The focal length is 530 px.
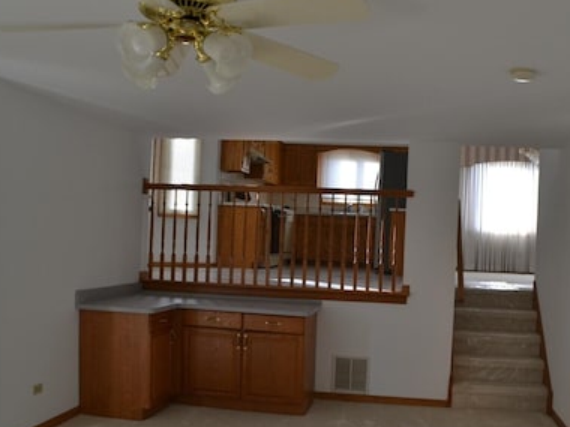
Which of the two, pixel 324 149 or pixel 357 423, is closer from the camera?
pixel 357 423

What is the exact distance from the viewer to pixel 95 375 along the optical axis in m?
4.40

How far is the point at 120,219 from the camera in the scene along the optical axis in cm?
500

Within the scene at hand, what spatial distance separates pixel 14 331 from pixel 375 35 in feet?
10.1

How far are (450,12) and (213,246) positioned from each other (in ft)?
16.9

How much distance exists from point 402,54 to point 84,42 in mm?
1531

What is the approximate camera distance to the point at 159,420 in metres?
4.27

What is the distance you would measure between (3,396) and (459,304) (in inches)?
159

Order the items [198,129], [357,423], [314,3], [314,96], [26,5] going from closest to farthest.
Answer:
[314,3] → [26,5] → [314,96] → [357,423] → [198,129]

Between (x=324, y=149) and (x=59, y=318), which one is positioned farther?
(x=324, y=149)

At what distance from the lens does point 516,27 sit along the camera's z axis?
2101 mm

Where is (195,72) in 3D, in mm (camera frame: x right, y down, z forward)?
(-483, -785, 3128)

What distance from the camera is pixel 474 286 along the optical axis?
5774 mm

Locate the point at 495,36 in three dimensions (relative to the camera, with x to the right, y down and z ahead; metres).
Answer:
(0.90, -0.76, 2.21)

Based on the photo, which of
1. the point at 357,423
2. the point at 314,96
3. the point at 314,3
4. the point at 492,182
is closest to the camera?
the point at 314,3

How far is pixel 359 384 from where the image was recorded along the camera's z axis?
4.78 m

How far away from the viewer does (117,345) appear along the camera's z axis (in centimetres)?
434

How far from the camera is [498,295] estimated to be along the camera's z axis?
17.8 ft

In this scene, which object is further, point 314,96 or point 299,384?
point 299,384

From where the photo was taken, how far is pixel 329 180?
9704 mm

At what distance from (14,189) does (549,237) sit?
4.39 metres

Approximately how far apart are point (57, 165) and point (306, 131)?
191cm

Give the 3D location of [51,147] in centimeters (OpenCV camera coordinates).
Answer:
(-163, -46, 411)
